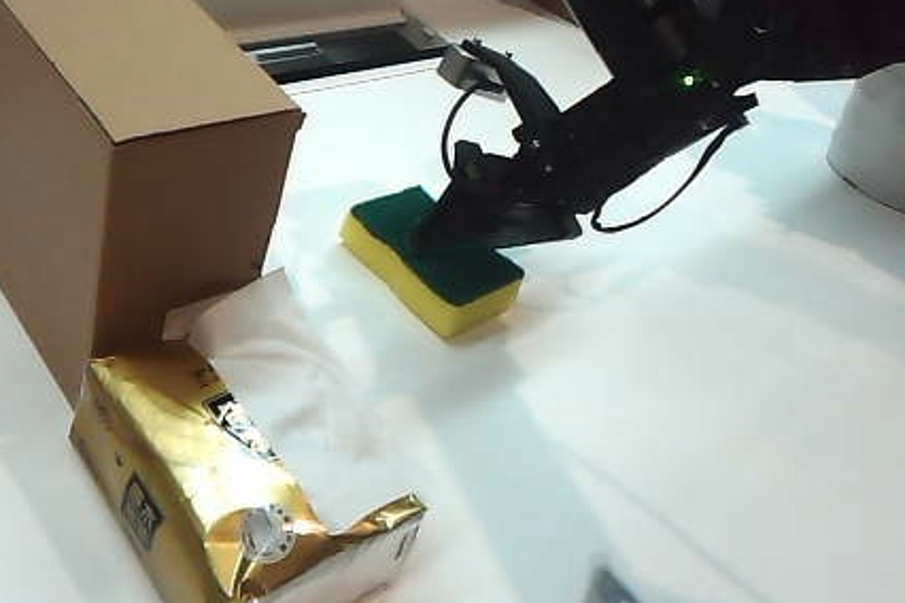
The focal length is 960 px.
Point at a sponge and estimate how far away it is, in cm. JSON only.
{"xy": [457, 287], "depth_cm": 58.7}
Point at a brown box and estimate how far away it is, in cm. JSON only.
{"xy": [103, 141], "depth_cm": 37.4}
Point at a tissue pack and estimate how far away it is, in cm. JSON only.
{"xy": [236, 548], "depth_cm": 37.5}
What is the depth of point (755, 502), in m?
0.55
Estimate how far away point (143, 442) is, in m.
0.41
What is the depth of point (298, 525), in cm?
38.2
